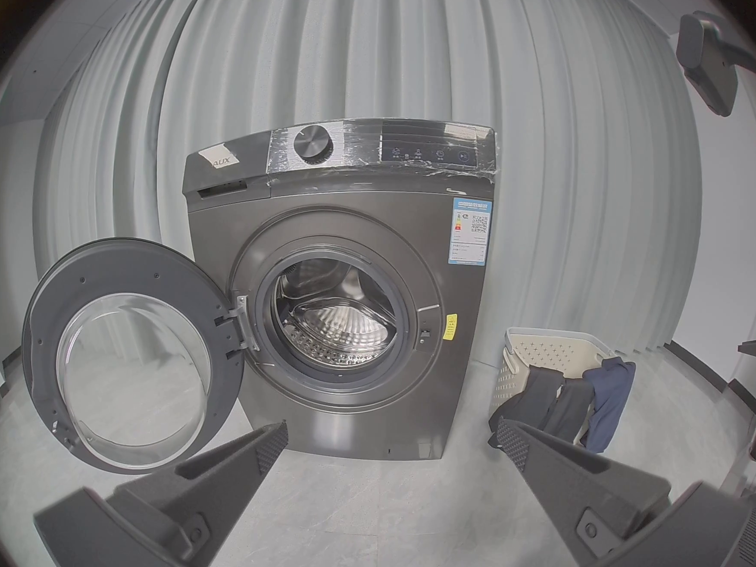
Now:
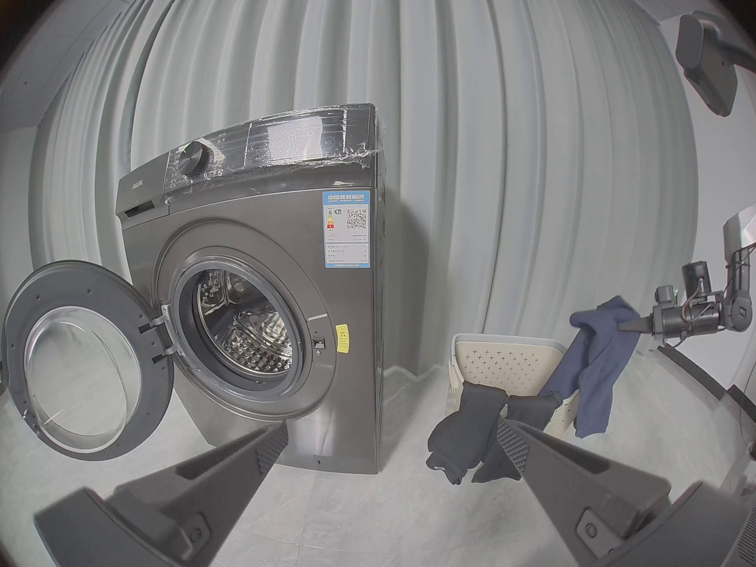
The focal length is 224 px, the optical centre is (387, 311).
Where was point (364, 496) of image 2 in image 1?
[431, 481]
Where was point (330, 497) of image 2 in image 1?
[399, 485]
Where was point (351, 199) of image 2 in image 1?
[477, 207]
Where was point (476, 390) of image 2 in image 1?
[540, 372]
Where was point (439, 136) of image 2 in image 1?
hidden
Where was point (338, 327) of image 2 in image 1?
[449, 316]
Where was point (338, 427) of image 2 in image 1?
[417, 414]
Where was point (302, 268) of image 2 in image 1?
[425, 263]
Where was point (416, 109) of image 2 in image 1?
[468, 120]
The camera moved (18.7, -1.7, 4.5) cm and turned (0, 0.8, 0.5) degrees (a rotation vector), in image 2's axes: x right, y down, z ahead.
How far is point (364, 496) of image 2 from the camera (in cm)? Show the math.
Match in image 1: (431, 481)
Lens distortion: too large to triangulate
Estimated depth ≈ 50.4 cm
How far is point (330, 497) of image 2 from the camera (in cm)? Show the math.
Match in image 1: (399, 485)
Lens distortion: too large to triangulate
Estimated depth ≈ 49.6 cm
